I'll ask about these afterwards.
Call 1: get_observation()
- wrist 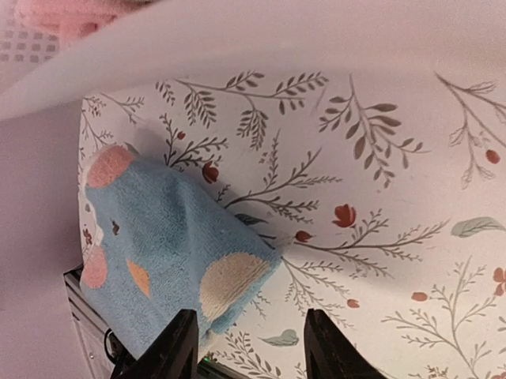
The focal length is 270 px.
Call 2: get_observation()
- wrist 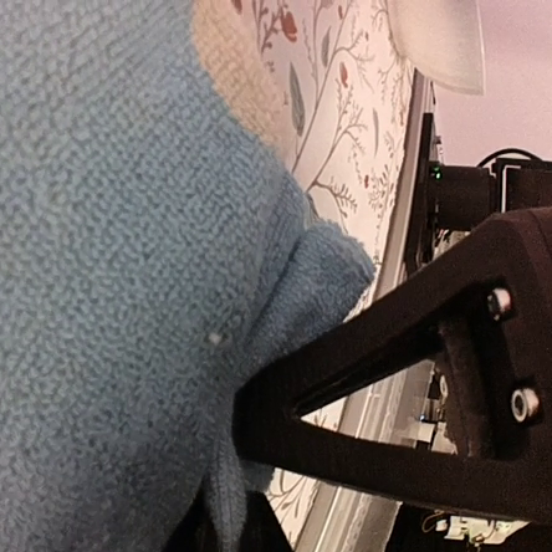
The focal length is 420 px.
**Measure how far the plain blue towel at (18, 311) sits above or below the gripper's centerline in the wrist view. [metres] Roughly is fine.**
0.07 m up

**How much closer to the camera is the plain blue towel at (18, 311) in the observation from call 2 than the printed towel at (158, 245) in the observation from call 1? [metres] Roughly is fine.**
0.10 m

